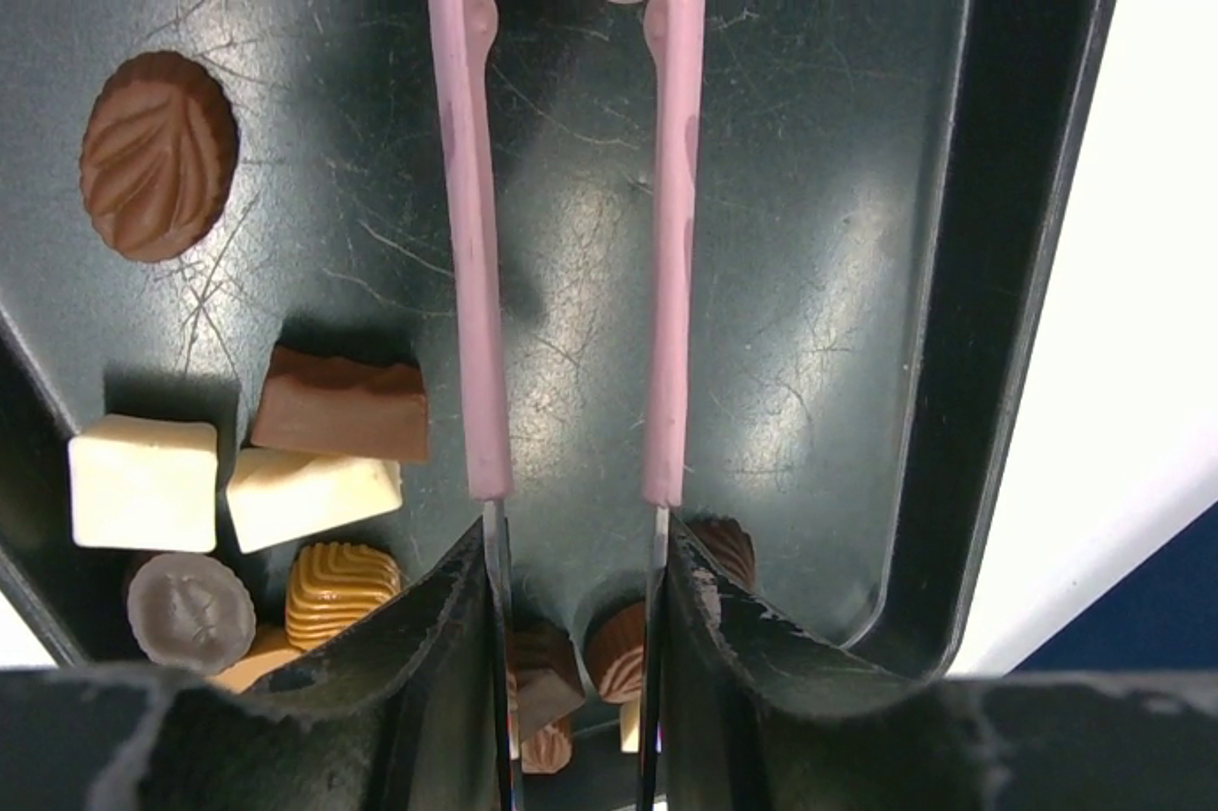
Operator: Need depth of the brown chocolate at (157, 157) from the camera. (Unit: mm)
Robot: About 128 millimetres from the camera.
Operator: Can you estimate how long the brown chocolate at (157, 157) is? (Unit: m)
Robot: 0.036 metres end to end.
